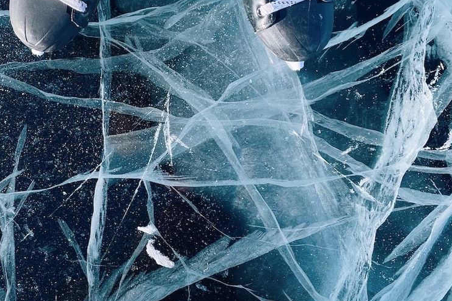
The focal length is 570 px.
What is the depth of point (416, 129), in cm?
65.9
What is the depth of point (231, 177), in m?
0.66
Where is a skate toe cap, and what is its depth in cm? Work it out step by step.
Pixel: (300, 30)
Edge pixels: (269, 49), (333, 10)
Apparent size = √((333 - 269)² + (49 - 10)²) = 75 px
True size ≈ 8.1 cm
Distance from the camera = focal length × true size / apparent size = 570 × 8.1 / 75 = 61.6 cm
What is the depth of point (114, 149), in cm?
65.9
